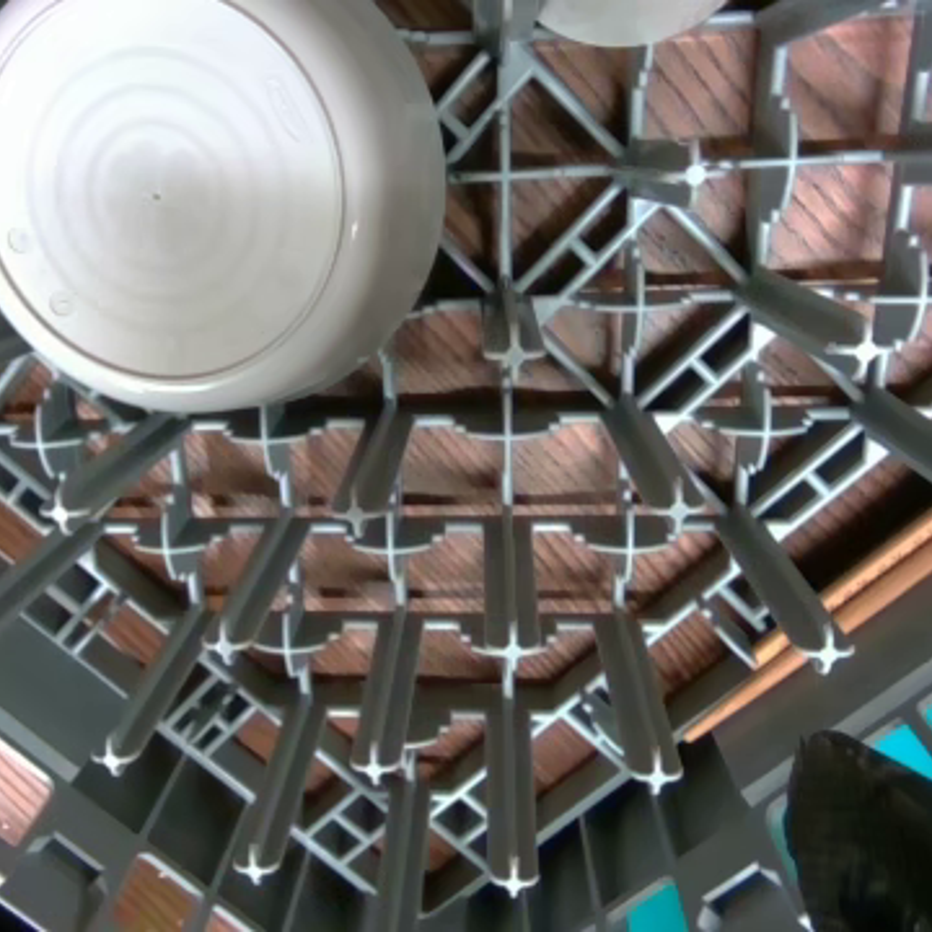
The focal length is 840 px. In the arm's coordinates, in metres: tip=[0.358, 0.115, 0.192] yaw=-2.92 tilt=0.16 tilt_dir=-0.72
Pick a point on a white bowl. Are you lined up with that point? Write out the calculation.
White bowl: pixel (200, 159)
Spot straight below the gripper: (444, 385)
Error right in the image ~ -0.048 m
Error up in the image ~ 0.067 m
Image right, in the arm's axes = (cos(yaw), sin(yaw)) = (cos(-2.92), sin(-2.92)) = (-0.976, -0.220)
Image up, in the arm's axes = (-sin(yaw), cos(yaw)) = (0.220, -0.976)
Move = error right * image right + error up * image up = -0.048 * (-0.976, -0.220) + 0.067 * (0.220, -0.976) = (0.062, -0.055) m
Goal = tip + move = (0.358, 0.115) + (0.062, -0.055) = (0.420, 0.060) m
Length of the move = sqrt(0.062**2 + (-0.055)**2) = 0.083 m
Lined up (within 0.02 m)? 0.083 >= 0.02, so no
